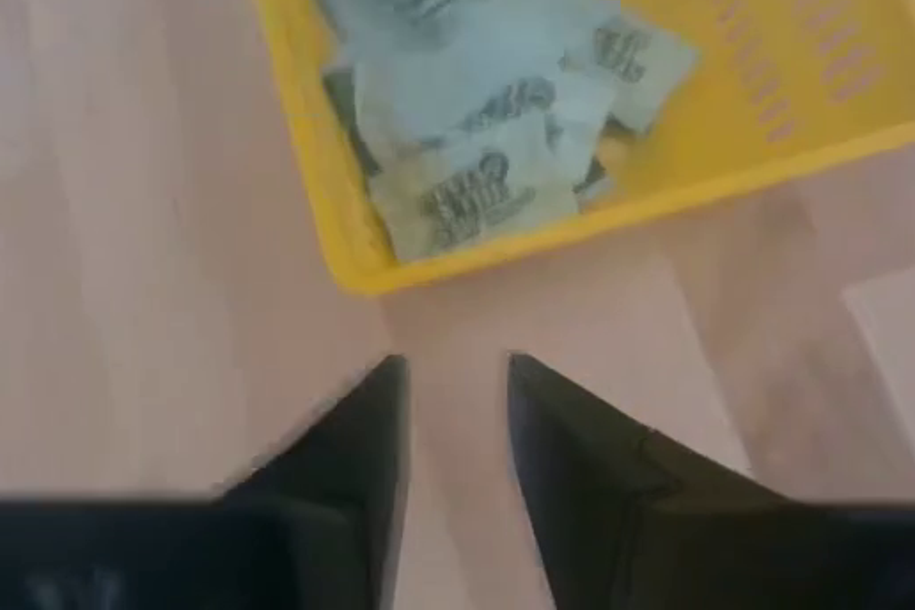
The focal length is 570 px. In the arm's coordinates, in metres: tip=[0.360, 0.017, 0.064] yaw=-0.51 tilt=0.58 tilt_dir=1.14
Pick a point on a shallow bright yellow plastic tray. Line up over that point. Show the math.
Shallow bright yellow plastic tray: pixel (821, 87)
Spot straight below the gripper: (438, 398)
Gap right in the image ≈ 0.107 m
Gap up in the image ≈ 0.083 m
Image right, in the arm's axes = (cos(yaw), sin(yaw)) = (cos(-0.51), sin(-0.51)) = (0.873, -0.488)
Image up, in the arm's axes = (-sin(yaw), cos(yaw)) = (0.488, 0.873)
Move = gap right * image right + gap up * image up = 0.107 * (0.873, -0.488) + 0.083 * (0.488, 0.873) = (0.134, 0.020) m
New position = tip + move = (0.360, 0.017) + (0.134, 0.020) = (0.494, 0.037) m
Distance to move = sqrt(0.134^2 + 0.020^2) = 0.135 m
Already lined up (within 0.02 m)? 0.135 >= 0.02, so no
